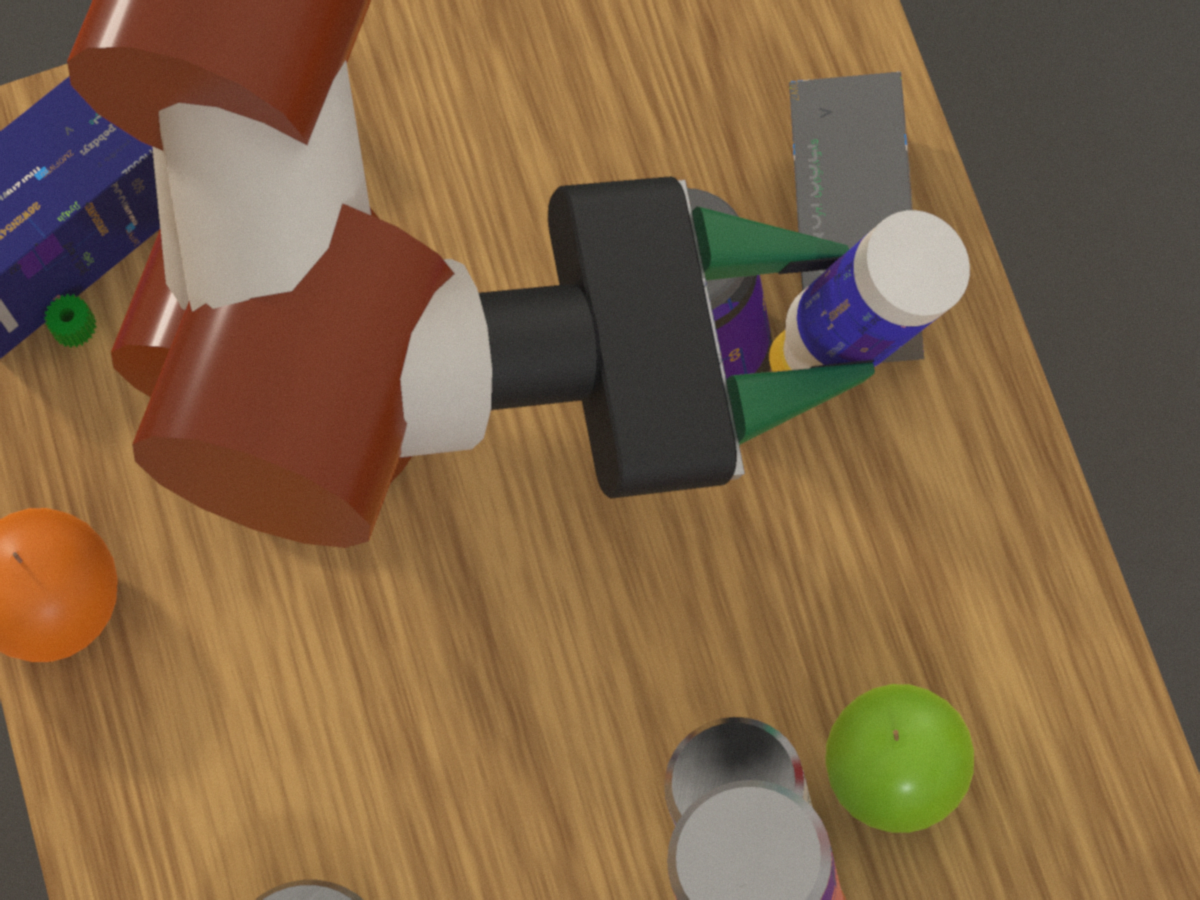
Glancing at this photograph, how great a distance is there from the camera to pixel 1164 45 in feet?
8.578

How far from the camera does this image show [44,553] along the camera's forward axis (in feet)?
5.810

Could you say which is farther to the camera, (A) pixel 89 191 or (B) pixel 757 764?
(A) pixel 89 191

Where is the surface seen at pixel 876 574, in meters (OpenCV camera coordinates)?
(0.142, 0.064, 1.788)

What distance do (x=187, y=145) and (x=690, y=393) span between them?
23.4cm

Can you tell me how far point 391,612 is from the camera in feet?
5.948

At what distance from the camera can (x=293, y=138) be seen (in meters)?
1.371

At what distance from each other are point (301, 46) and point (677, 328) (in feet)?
0.678

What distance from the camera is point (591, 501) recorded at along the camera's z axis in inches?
71.74

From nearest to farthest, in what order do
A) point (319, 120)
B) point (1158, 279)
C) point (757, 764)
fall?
1. point (319, 120)
2. point (757, 764)
3. point (1158, 279)

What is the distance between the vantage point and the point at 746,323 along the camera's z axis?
1750mm

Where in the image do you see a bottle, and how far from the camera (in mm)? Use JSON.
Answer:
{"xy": [875, 295], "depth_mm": 1430}

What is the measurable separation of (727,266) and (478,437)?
138 mm

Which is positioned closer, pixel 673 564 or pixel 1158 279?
pixel 673 564

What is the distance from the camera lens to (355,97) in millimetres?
1929

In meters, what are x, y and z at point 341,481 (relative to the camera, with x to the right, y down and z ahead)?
(-0.102, 0.012, 1.365)

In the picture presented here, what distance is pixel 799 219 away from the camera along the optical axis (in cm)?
177.9

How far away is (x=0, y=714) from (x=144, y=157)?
0.790m
